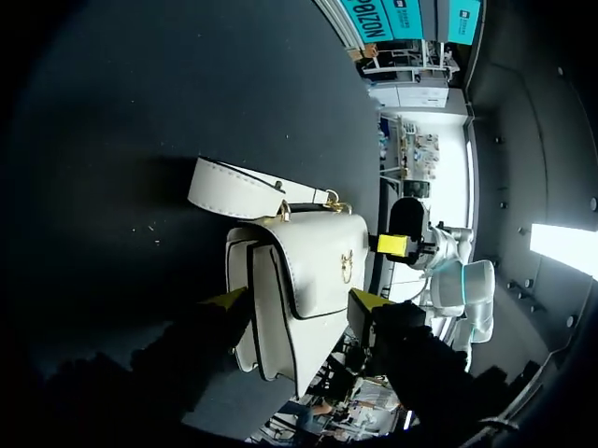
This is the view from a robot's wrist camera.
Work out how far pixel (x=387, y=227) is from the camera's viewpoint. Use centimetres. About 105.3 cm.
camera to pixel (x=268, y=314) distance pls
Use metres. About 0.113 m.
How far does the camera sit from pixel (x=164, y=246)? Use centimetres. About 9.2 cm.
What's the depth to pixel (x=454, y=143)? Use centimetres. About 296.7 cm.
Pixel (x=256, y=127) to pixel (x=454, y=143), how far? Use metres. About 4.659 m.
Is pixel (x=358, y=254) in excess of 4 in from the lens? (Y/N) Y.
